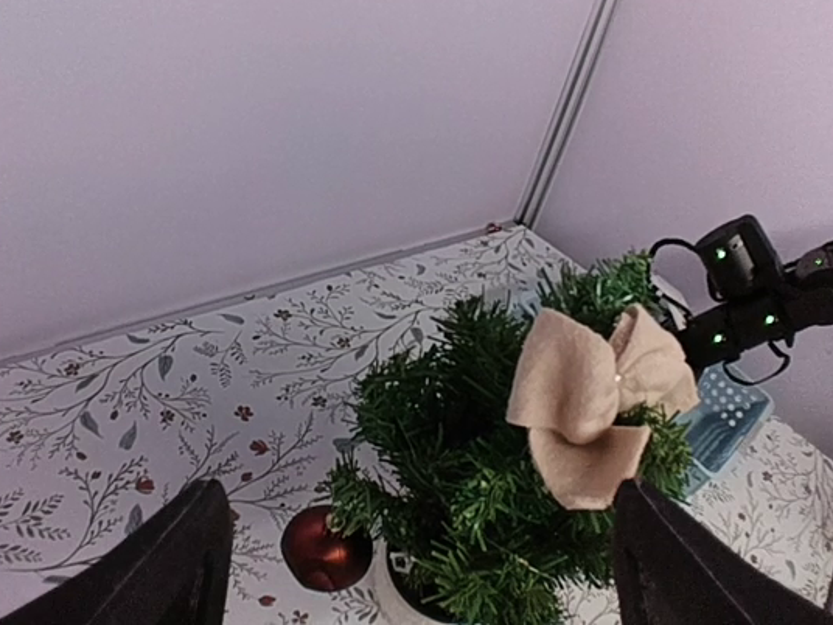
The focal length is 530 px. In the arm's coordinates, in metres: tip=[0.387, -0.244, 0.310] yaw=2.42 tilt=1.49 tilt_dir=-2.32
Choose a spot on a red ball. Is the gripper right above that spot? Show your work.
Red ball: pixel (328, 562)
Going straight down, the gripper lands: below the picture
Gap right in the picture ~ -0.002 m
Gap up in the picture ~ 0.062 m
Picture right, in the arm's axes = (cos(yaw), sin(yaw)) = (cos(2.42), sin(2.42)) = (-0.751, 0.661)
Picture up, in the arm's axes = (-sin(yaw), cos(yaw)) = (-0.661, -0.751)
Move = gap right * picture right + gap up * picture up = -0.002 * (-0.751, 0.661) + 0.062 * (-0.661, -0.751) = (-0.039, -0.048) m
Target = tip + move = (0.387, -0.244) + (-0.039, -0.048) = (0.348, -0.292) m
Distance to move = sqrt((-0.039)**2 + (-0.048)**2) = 0.062 m
Lined up (within 0.02 m)? 0.062 >= 0.02, so no
